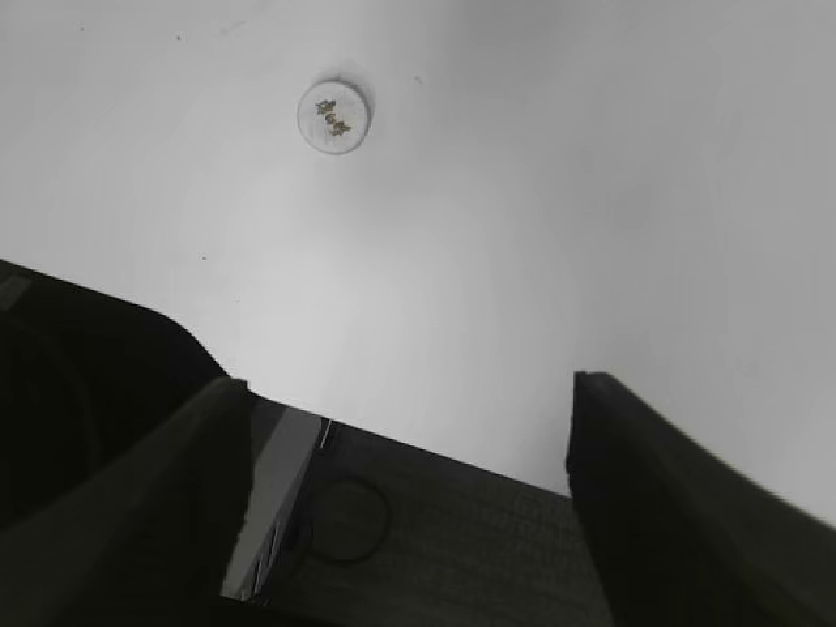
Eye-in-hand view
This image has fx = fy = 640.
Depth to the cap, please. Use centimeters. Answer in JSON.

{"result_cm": 26}

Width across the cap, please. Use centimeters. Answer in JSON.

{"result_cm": 3}

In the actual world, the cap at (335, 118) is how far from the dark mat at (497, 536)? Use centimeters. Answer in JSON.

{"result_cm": 108}

